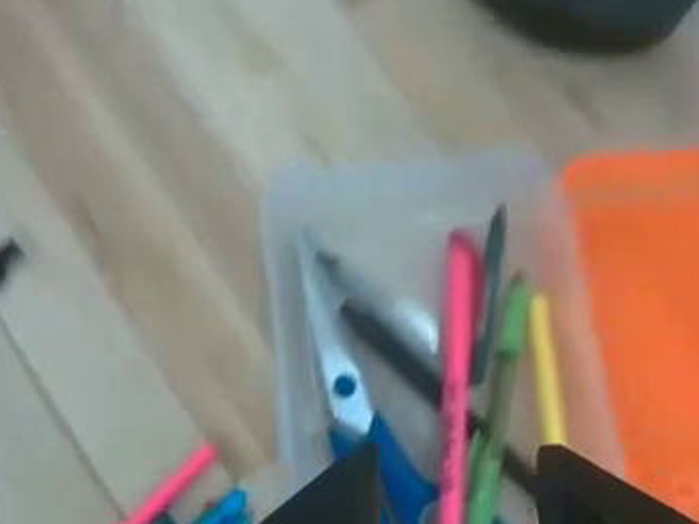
Looking from the camera, where would a wedge on the blue-handled scissors at <395, 520> stop it from drifting sideways into the yellow pencil at <545, 374>, left or right? right
To stop the blue-handled scissors at <395, 520> from being pushed sideways into the yellow pencil at <545, 374>, which side of the blue-handled scissors at <395, 520> should a stopper go on, right or left, as the camera sees it? right
When a scanner sweeps this picture from top to bottom, does it reach the blue-handled scissors at <395, 520> earlier than the yellow pencil at <545, 374>? no
